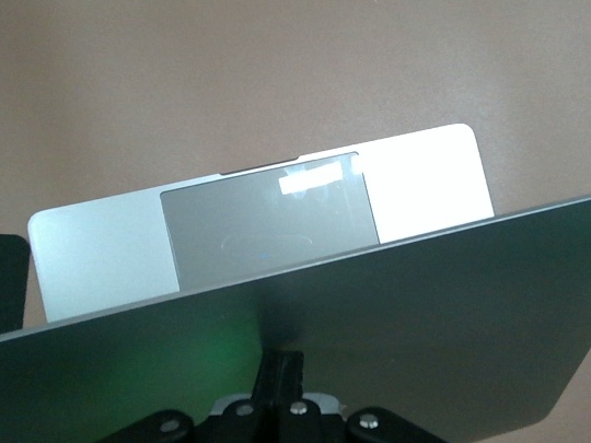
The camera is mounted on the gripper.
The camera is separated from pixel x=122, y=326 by 132 mm.
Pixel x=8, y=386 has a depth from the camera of 140 mm.
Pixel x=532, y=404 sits 244 mm from the camera.
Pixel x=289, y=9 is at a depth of 298 mm.
